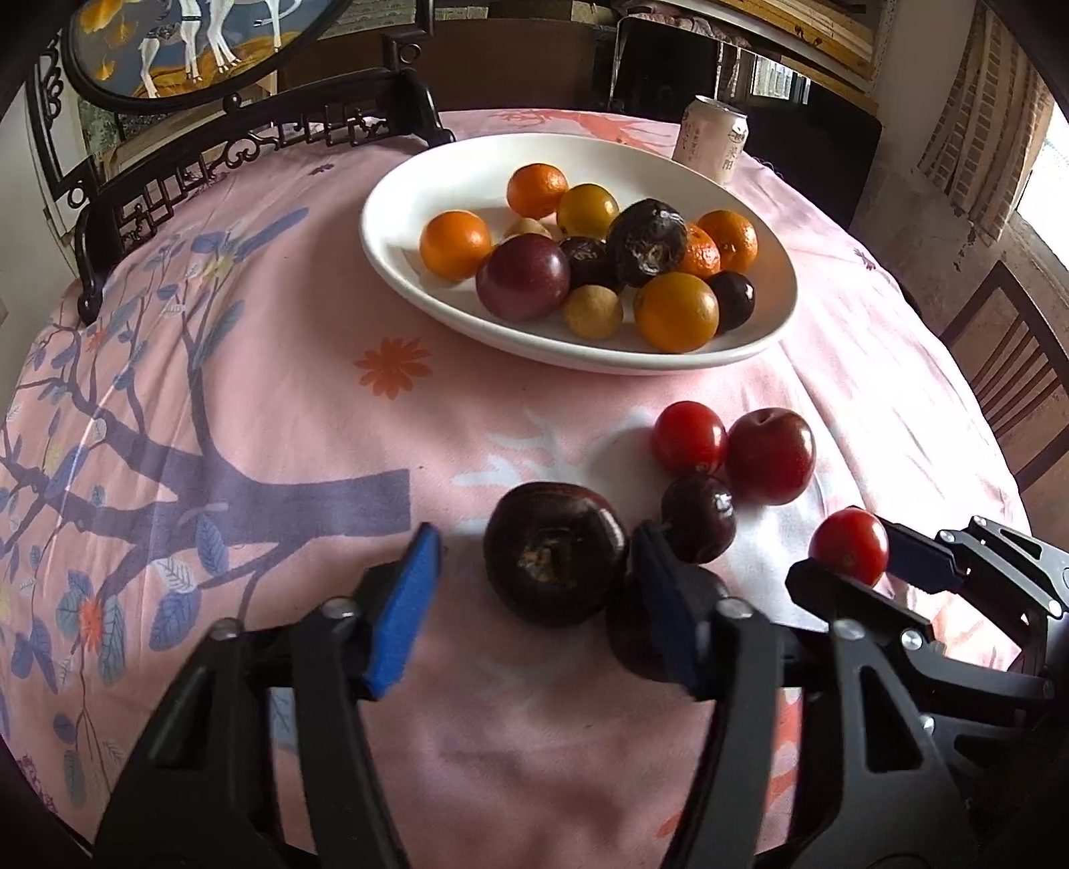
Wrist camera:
The width of the dark passion fruit is 4.1 cm.
Judging by eye, the pink tablecloth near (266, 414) is 15.0 cm from the camera.
